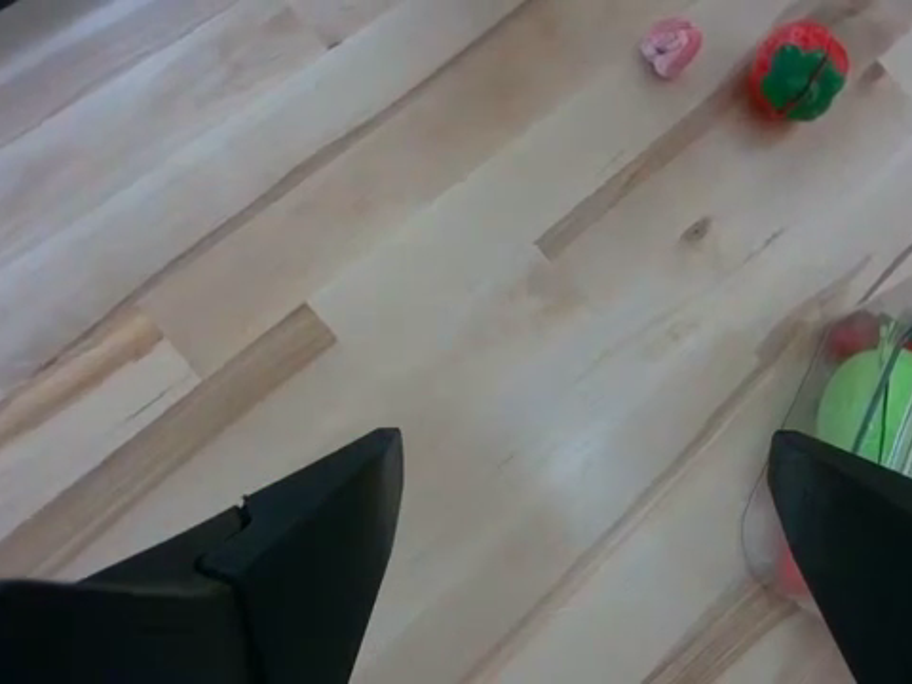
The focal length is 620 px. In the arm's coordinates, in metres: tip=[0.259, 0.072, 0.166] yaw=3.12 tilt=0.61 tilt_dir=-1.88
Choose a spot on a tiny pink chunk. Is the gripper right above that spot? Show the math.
Tiny pink chunk: at (669, 46)
Where the gripper would land: (482, 479)
Offset right in the image ≈ 0.084 m
Offset up in the image ≈ 0.206 m
Image right, in the arm's axes = (cos(yaw), sin(yaw)) = (cos(3.12), sin(3.12)) = (-1.000, 0.022)
Image up, in the arm's axes = (-sin(yaw), cos(yaw)) = (-0.022, -1.000)
Move = offset right · image right + offset up · image up = 0.084 · (-1.000, 0.022) + 0.206 · (-0.022, -1.000) = (-0.089, -0.204) m
Goal = tip + move = (0.259, 0.072) + (-0.089, -0.204) = (0.170, -0.132) m
Distance to move = √((-0.089)² + (-0.204)²) = 0.223 m
Lined up (within 0.02 m)? 0.223 ≥ 0.02, so no
